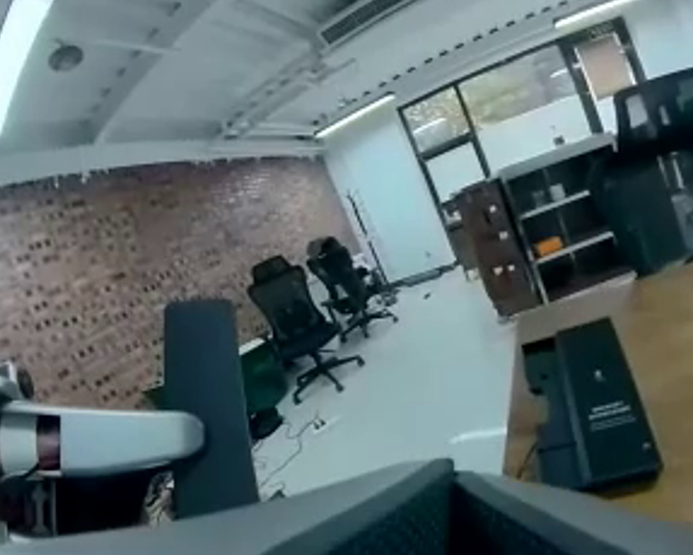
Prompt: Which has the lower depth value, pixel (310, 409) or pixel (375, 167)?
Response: Pixel (310, 409)

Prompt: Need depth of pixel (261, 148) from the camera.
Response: About 4.22 meters

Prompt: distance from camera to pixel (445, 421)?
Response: About 1.61 meters

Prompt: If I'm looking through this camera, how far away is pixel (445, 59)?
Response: About 3.90 meters

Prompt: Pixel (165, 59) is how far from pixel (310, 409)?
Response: About 2.53 meters

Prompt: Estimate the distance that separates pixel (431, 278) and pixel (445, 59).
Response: About 2.86 meters

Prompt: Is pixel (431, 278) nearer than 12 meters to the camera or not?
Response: Yes

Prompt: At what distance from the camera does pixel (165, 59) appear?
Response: About 2.21 meters

